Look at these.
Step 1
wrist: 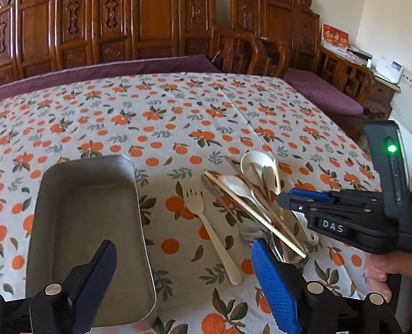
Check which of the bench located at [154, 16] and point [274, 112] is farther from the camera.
the bench located at [154, 16]
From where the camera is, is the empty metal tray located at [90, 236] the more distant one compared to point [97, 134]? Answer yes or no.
no
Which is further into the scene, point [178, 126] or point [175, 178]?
point [178, 126]
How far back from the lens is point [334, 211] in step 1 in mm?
181mm
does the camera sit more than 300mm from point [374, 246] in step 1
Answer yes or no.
no
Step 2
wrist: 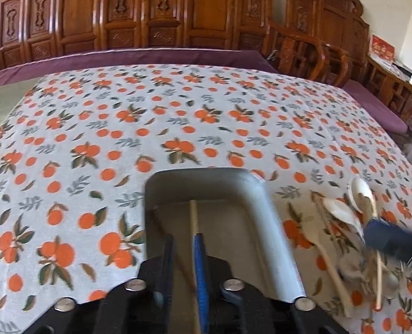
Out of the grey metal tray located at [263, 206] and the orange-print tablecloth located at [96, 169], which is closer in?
the grey metal tray
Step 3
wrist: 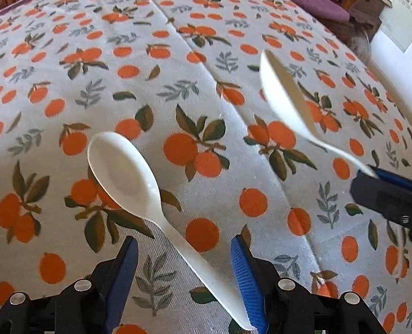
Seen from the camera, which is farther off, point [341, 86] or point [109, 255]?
point [341, 86]
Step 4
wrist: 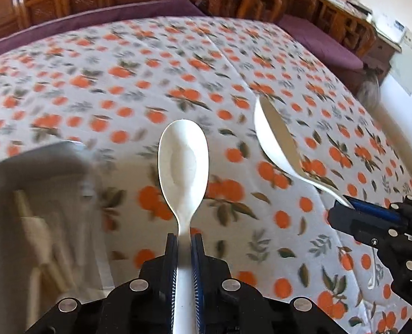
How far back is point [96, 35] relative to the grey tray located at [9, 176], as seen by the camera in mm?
254mm
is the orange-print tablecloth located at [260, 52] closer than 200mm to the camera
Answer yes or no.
no
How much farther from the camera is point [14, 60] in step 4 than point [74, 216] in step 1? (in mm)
100mm
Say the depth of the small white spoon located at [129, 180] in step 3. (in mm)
139mm
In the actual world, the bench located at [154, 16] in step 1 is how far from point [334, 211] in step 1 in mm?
1326mm
